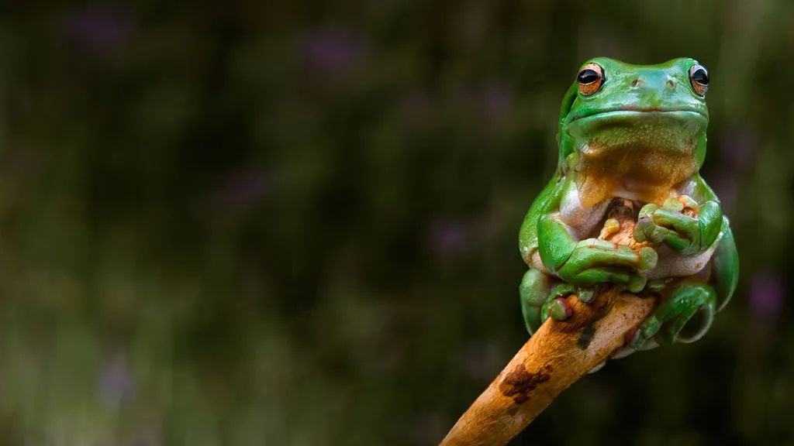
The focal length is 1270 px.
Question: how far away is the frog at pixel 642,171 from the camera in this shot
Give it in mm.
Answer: 321 mm.

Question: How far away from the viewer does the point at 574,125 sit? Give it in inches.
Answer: 12.9 in.

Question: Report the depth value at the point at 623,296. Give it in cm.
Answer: 32.6 cm.

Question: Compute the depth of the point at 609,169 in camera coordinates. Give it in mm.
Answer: 325 mm.

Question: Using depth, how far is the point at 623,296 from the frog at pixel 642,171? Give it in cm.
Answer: 3.2 cm.

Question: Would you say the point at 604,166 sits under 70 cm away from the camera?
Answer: Yes.

